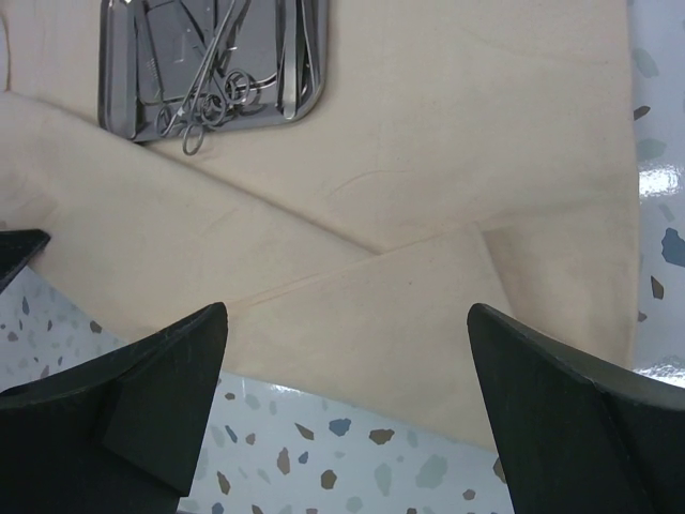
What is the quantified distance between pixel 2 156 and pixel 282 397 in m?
0.454

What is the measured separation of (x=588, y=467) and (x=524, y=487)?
33mm

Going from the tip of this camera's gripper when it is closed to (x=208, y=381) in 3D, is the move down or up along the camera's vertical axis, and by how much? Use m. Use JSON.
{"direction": "down", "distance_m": 0.018}

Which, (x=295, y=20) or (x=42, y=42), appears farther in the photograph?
(x=42, y=42)

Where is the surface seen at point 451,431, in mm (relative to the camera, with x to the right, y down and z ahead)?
(65, 109, 273)

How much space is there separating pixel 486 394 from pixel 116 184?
39.9cm

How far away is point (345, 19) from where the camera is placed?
306mm

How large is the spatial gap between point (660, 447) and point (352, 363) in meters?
0.245

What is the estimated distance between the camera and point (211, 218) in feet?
1.167

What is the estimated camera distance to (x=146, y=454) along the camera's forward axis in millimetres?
91

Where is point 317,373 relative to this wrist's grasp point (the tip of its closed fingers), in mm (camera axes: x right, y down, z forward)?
(-23, 61, 155)

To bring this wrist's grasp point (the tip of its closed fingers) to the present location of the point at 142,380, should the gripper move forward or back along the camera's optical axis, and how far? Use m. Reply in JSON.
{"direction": "back", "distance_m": 0.060}

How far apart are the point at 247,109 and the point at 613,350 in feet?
1.009

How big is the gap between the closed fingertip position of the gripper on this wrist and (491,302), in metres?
0.143

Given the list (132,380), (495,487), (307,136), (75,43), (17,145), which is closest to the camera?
(132,380)

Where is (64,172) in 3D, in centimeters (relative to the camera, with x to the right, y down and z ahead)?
(-29.9, -9.5, 43.5)

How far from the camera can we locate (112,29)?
406 millimetres

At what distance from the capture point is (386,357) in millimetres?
286

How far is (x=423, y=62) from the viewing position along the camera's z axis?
0.926 ft

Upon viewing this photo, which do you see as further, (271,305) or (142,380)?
(271,305)

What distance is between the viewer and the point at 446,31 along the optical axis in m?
0.276

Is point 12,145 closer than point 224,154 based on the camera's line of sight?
No

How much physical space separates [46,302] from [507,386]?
514mm

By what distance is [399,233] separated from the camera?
288 mm

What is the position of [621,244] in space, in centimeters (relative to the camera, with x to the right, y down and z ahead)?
(15.3, -1.1, 23.6)

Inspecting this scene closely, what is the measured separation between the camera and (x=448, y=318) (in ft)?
0.897

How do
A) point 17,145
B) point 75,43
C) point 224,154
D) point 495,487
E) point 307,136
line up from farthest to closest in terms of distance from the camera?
point 17,145 → point 75,43 → point 224,154 → point 307,136 → point 495,487
